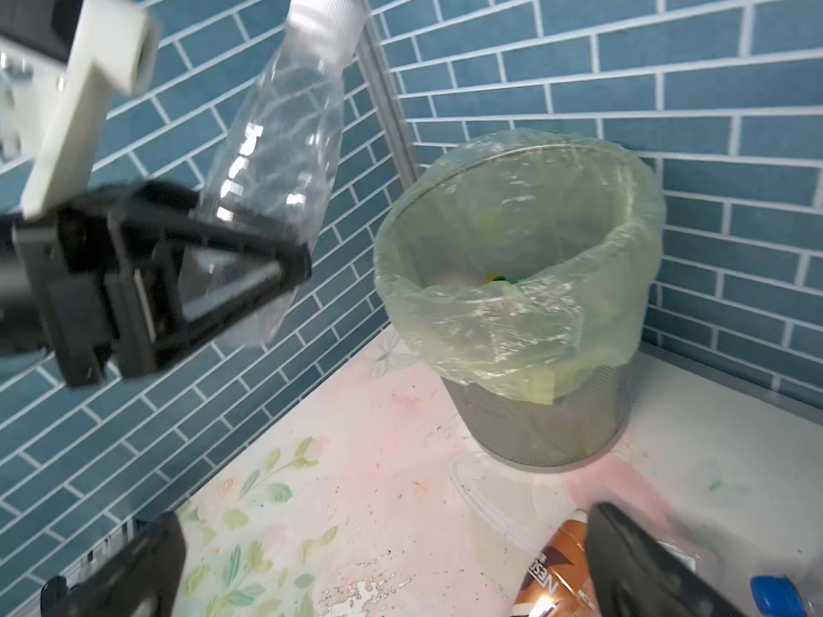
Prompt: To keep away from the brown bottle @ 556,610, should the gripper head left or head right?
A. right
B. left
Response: B

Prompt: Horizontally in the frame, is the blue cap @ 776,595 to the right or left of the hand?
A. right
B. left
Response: A

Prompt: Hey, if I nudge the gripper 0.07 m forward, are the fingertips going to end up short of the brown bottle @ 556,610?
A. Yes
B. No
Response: A

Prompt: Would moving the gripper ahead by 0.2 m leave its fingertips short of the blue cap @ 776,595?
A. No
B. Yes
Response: A

